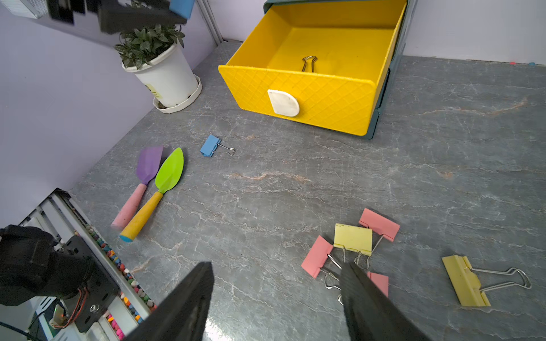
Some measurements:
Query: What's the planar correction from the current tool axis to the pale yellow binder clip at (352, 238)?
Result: Right 11.1 cm and down 12.2 cm.
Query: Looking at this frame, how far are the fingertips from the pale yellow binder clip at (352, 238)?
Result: 21.7 cm.
